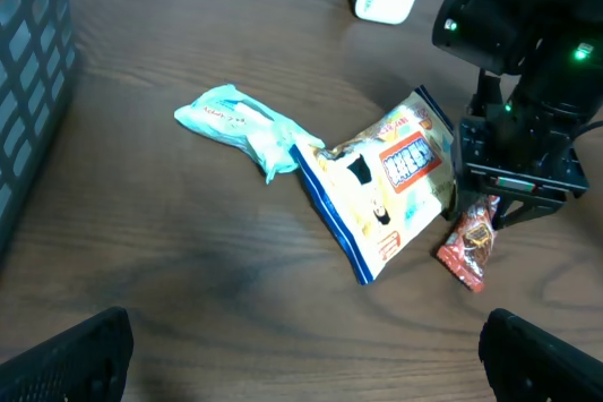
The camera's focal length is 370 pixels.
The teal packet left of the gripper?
Yes
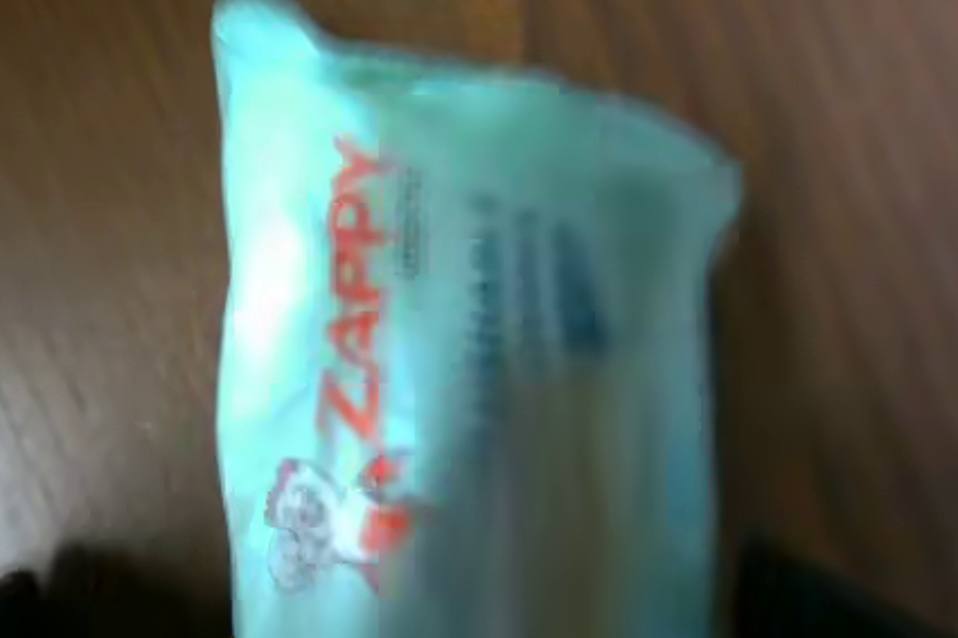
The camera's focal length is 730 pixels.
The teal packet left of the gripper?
No
